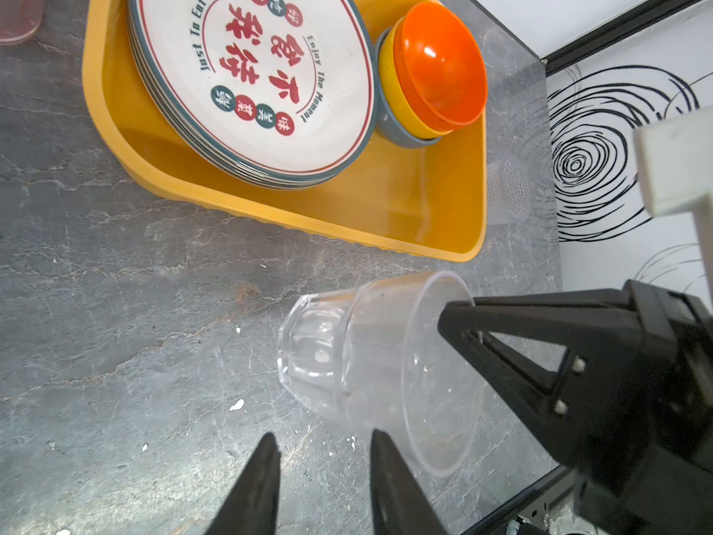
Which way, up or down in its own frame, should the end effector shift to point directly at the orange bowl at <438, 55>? up
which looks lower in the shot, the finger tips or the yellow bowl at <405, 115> the finger tips
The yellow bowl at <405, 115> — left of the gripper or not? no
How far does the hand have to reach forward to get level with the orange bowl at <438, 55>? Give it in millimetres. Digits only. 319
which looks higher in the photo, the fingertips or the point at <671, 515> the fingertips
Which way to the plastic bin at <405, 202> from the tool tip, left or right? right
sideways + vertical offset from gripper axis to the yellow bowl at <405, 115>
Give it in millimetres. 79 to the right, then 65 up
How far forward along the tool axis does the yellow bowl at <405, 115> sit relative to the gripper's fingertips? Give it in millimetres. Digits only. 270
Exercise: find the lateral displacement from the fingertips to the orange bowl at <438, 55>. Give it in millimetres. 118 to the right
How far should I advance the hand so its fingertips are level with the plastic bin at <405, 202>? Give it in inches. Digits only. 11.9
